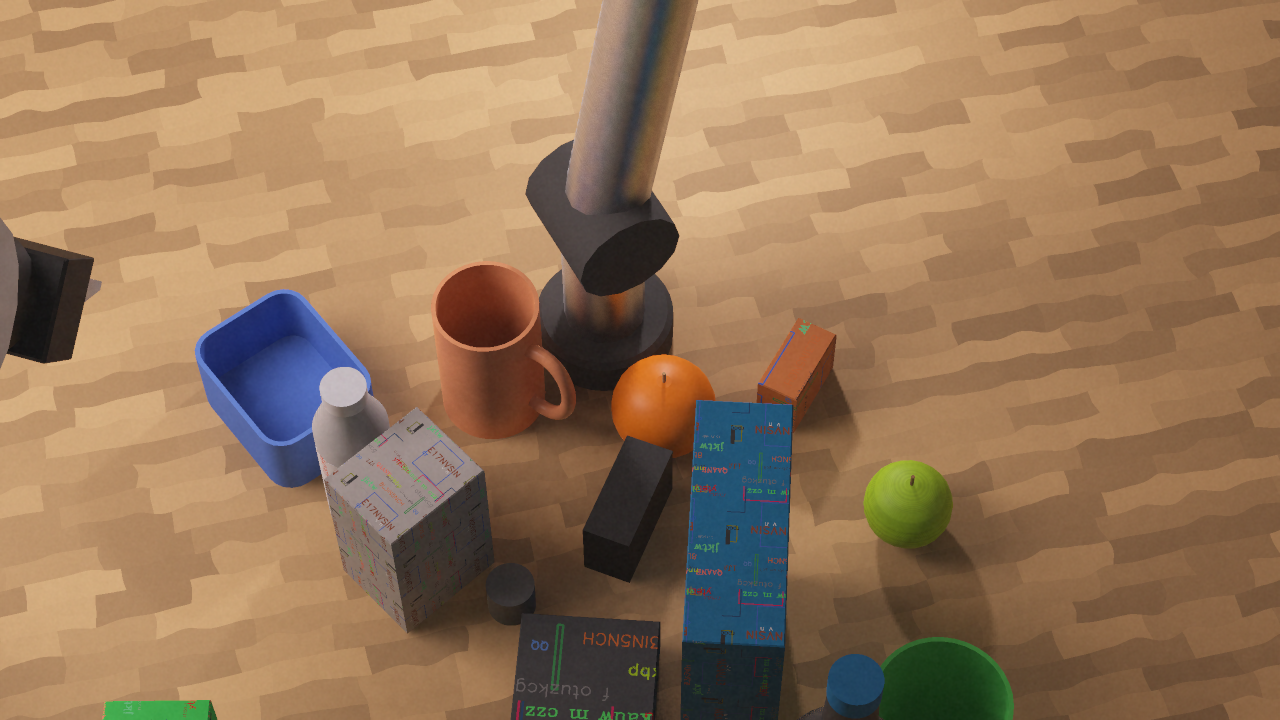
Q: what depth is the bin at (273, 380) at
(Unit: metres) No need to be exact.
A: 1.8 meters.
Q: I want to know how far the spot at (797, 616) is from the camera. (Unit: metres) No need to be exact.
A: 1.7 meters.
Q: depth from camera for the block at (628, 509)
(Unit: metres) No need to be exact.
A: 1.7 meters.
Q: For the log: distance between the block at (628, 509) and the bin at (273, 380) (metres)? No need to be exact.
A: 0.3 meters.
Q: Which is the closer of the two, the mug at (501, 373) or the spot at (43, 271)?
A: The spot at (43, 271).
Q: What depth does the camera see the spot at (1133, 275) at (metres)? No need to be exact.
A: 1.9 meters.
